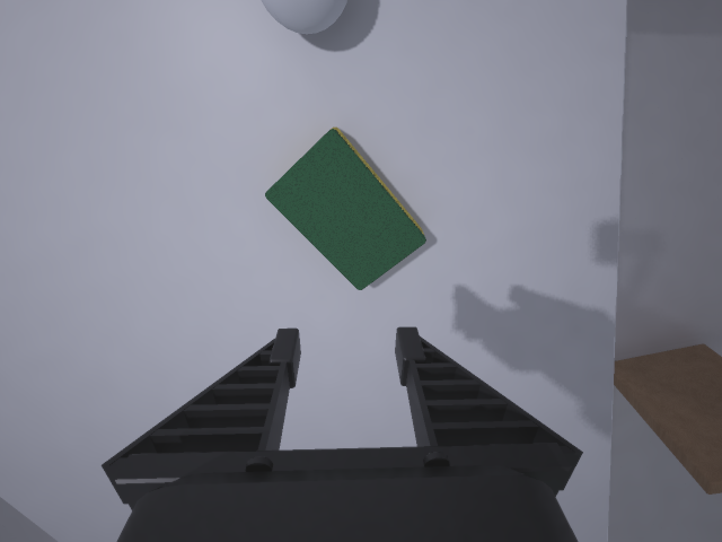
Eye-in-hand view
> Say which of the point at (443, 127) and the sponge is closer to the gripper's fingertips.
the sponge
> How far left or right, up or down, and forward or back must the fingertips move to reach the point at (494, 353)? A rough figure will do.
right: 15 cm, then down: 16 cm, then forward: 17 cm
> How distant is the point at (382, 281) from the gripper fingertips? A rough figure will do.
20 cm
